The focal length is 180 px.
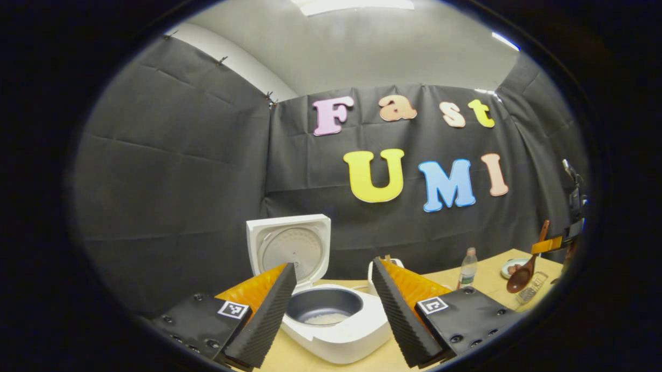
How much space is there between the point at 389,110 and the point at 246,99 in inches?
39.97

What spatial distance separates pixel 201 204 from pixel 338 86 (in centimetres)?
294.6

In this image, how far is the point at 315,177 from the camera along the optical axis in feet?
3.404

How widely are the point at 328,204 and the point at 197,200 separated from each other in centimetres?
70.9

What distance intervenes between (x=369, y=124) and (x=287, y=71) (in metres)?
2.318

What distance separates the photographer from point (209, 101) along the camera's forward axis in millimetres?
697

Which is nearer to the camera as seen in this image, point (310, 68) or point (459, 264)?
point (459, 264)

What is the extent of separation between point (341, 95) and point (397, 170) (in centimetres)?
76.9

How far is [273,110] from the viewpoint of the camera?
4.126ft

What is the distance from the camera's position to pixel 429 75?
181.2 cm

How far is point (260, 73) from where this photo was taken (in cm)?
190.2

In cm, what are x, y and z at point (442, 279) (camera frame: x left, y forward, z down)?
(-54.2, 58.7, 51.2)

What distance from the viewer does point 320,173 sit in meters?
1.035

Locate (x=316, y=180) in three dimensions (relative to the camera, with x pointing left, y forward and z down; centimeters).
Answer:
(8.8, 103.3, -4.1)

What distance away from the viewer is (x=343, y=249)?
36.20 inches

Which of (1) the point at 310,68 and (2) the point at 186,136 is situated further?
(1) the point at 310,68

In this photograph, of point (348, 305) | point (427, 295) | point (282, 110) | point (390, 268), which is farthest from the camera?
point (282, 110)

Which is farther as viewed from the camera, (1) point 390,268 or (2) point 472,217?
(2) point 472,217

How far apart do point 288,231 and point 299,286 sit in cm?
22.5

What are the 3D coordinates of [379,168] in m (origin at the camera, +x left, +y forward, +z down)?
(-0.273, 0.948, -0.115)

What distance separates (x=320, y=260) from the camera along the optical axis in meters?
0.513

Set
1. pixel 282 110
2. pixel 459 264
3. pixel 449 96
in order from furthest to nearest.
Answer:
pixel 282 110
pixel 449 96
pixel 459 264

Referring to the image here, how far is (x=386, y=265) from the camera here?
12.7cm
